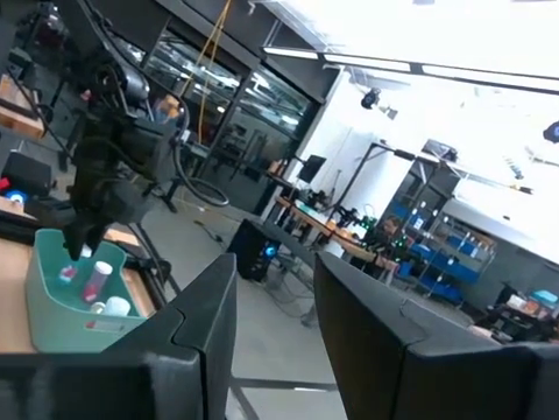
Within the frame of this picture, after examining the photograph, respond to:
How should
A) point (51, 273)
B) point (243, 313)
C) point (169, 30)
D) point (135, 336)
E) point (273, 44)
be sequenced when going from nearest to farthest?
1. point (135, 336)
2. point (51, 273)
3. point (243, 313)
4. point (169, 30)
5. point (273, 44)

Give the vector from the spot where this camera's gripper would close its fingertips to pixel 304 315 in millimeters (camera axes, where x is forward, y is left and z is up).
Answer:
(3364, -219, -937)

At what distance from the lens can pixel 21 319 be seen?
0.45 metres

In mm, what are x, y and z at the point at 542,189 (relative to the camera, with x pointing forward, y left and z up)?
(4635, -3048, 240)

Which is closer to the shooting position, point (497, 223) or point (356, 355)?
point (356, 355)

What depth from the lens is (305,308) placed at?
3682 mm

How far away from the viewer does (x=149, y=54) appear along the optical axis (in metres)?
4.39

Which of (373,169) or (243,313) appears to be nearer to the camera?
(243,313)

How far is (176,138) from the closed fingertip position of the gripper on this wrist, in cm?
40.5

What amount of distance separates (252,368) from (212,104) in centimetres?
361.4

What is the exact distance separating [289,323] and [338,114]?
332.2 cm

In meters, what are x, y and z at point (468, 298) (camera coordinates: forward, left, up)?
(4.859, -2.323, -1.082)

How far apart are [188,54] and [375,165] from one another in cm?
269.8

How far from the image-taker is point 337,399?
2447 millimetres

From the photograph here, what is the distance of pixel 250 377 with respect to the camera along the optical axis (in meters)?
2.17

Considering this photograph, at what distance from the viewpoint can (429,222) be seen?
507.5 centimetres

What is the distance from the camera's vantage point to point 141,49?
4.33m

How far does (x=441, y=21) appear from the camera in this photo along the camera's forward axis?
11.572 feet

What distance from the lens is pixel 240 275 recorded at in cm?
364.7

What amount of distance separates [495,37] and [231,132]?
3118mm

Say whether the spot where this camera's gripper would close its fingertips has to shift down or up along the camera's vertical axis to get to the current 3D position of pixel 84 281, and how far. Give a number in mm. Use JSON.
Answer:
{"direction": "down", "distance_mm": 97}

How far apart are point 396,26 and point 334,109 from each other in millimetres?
1656

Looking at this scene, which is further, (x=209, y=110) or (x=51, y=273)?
(x=209, y=110)

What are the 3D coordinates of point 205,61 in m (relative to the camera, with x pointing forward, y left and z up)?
(4.716, 0.943, 1.891)

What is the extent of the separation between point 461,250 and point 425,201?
2.464 ft

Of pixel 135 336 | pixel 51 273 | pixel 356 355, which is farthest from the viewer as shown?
pixel 51 273

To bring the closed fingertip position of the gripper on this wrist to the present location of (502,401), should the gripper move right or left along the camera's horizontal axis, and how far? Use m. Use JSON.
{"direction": "right", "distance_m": 0.024}
